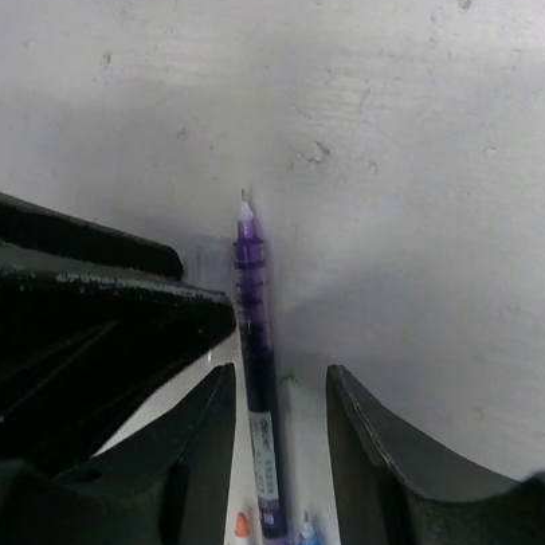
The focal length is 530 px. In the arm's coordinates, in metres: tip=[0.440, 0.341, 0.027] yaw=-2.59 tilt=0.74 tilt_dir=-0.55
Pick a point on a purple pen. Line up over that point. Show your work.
Purple pen: at (261, 375)
Going straight down, the gripper lands at: (291, 343)
Offset right in the image ≈ -0.006 m
Offset up in the image ≈ -0.008 m
Image right, in the arm's axes = (cos(yaw), sin(yaw)) = (cos(-2.59), sin(-2.59)) = (-0.852, -0.524)
Image up, in the arm's axes = (-sin(yaw), cos(yaw)) = (0.524, -0.852)
Move = offset right · image right + offset up · image up = -0.006 · (-0.852, -0.524) + (-0.008) · (0.524, -0.852) = (0.001, 0.010) m
Target = tip + move = (0.440, 0.341) + (0.001, 0.010) = (0.441, 0.351) m
Length of the move = √(0.001² + 0.010²) = 0.010 m
Lined up to begin with (within 0.02 m)? 0.010 < 0.02, so yes
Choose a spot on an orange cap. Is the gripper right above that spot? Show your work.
Orange cap: at (242, 529)
Going straight down, the gripper lands at: (291, 343)
Offset right in the image ≈ -0.016 m
Offset up in the image ≈ -0.066 m
Image right, in the arm's axes = (cos(yaw), sin(yaw)) = (cos(-2.59), sin(-2.59)) = (-0.852, -0.524)
Image up, in the arm's axes = (-sin(yaw), cos(yaw)) = (0.524, -0.852)
Move = offset right · image right + offset up · image up = -0.016 · (-0.852, -0.524) + (-0.066) · (0.524, -0.852) = (-0.021, 0.065) m
Target = tip + move = (0.440, 0.341) + (-0.021, 0.065) = (0.419, 0.406) m
Length of the move = √((-0.021)² + 0.065²) = 0.068 m
Lined up (within 0.02 m)? 0.068 ≥ 0.02, so no
